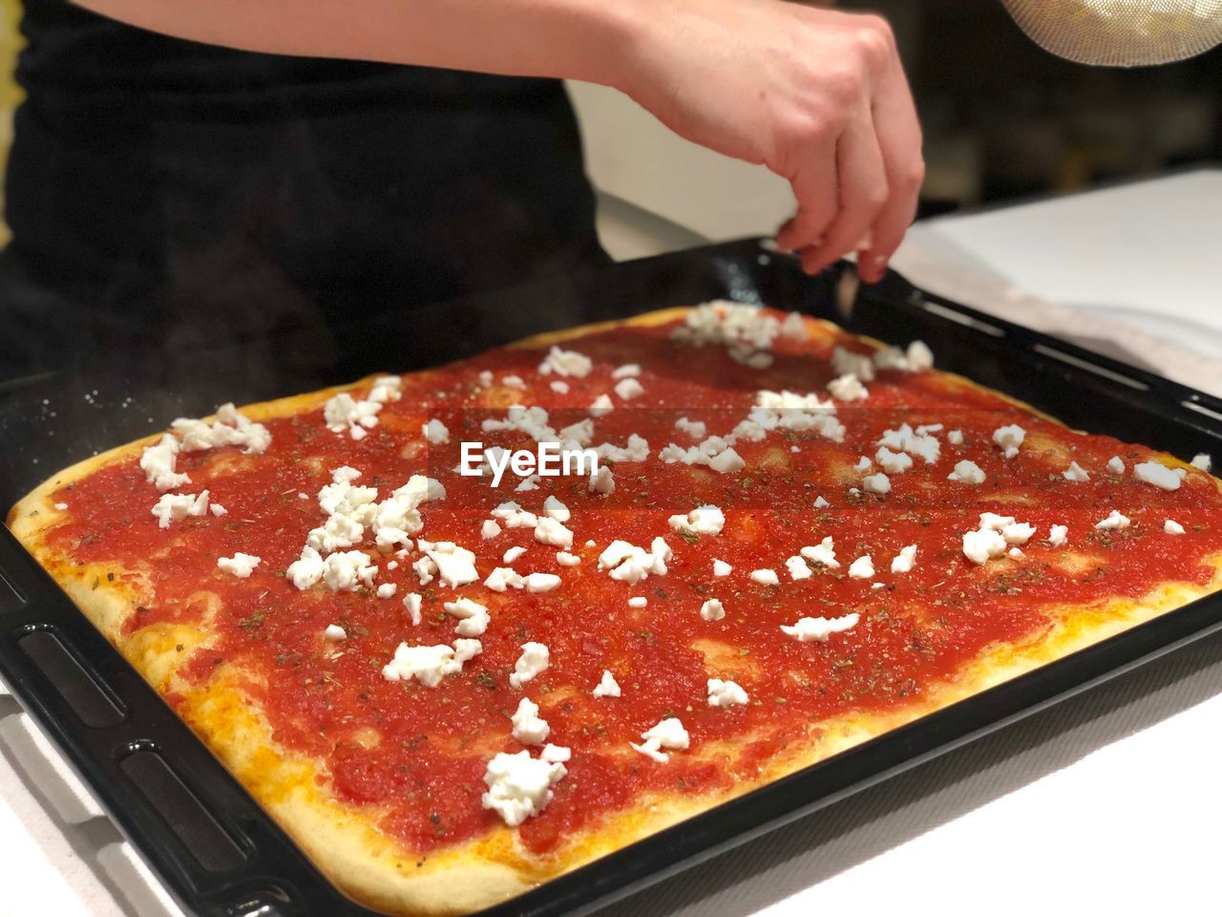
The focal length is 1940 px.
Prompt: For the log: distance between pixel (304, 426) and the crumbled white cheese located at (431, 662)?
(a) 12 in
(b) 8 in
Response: (b) 8 in

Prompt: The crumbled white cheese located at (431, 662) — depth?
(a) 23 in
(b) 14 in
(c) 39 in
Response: (a) 23 in

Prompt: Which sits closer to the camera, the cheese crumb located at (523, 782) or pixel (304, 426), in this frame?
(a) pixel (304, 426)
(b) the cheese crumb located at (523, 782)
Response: (b) the cheese crumb located at (523, 782)

